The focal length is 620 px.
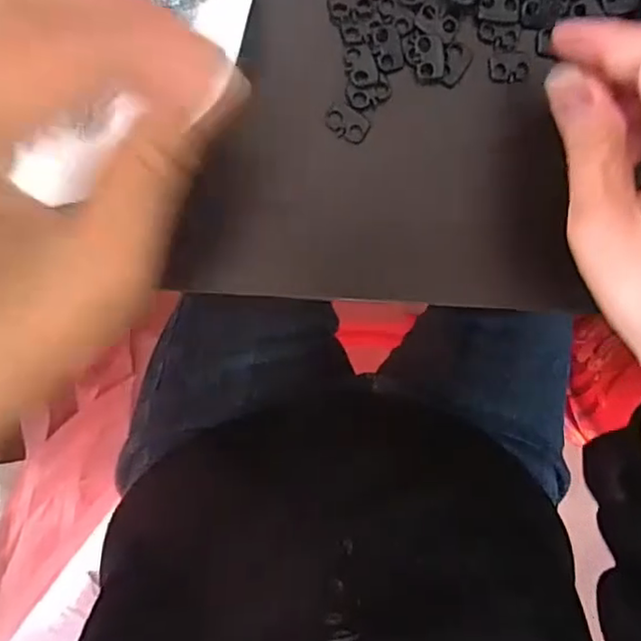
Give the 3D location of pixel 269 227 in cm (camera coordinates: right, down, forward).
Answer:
(-2.7, -5.5, 36.1)

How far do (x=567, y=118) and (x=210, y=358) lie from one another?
1.090 feet

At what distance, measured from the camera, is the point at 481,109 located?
0.334 metres

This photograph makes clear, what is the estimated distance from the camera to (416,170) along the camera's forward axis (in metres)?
0.358

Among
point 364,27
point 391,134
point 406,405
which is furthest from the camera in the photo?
point 406,405

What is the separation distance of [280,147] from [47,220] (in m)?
0.221

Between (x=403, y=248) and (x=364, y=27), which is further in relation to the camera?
(x=403, y=248)

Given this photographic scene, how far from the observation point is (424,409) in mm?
466

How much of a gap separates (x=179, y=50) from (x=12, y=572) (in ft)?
1.992

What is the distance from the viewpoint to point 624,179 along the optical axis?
0.659 ft

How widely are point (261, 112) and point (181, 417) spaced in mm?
233

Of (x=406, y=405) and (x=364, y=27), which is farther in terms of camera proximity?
(x=406, y=405)

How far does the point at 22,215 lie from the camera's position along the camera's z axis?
14.3cm

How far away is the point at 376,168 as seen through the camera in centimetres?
36.0

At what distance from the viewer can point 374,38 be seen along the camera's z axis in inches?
9.72

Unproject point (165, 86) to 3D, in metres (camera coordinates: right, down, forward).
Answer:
(-0.037, -0.058, 0.156)

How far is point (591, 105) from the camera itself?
0.205m

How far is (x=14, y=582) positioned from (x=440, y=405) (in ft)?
1.482

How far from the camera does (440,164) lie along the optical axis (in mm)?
354

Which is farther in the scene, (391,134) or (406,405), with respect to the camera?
(406,405)

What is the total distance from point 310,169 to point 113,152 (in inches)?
8.51

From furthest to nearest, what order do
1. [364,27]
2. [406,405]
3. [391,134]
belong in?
[406,405], [391,134], [364,27]

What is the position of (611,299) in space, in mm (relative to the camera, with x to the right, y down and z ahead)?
(103, -8, 205)
